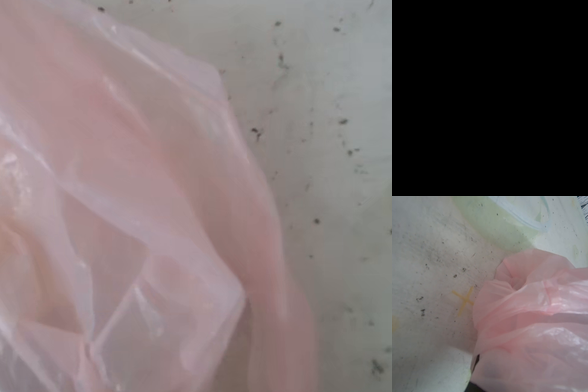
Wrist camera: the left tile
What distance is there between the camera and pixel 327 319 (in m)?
0.135

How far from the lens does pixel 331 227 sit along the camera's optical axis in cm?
14.1

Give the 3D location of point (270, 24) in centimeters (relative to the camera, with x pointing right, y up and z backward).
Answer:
(2.5, 5.9, -16.5)

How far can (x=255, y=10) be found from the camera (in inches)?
6.60

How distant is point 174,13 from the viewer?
0.177 meters

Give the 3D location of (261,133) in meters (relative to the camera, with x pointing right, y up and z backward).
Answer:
(0.021, 0.020, -0.154)

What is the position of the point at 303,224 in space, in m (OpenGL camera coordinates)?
(0.032, -0.009, -0.143)

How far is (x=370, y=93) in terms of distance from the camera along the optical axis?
149 millimetres

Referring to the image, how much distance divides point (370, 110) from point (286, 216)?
0.133 ft

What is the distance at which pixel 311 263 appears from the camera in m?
0.140

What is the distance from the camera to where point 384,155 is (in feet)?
0.470

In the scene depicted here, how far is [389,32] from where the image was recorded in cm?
15.3

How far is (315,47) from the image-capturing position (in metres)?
0.158
